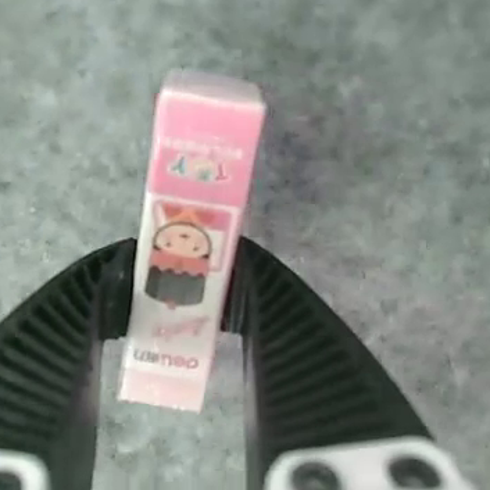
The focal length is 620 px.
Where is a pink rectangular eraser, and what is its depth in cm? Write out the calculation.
Pixel: (190, 201)
Endpoints: (140, 231), (234, 250)
Size in pixels = √((234 - 140)² + (250 - 231)²) = 96 px
True size ≈ 1.7 cm
Depth = focal length × true size / size in pixels = 620 × 1.7 / 96 = 11.0 cm
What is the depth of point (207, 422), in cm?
16.0
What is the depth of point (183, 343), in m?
0.12
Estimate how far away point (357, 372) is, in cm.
9.5
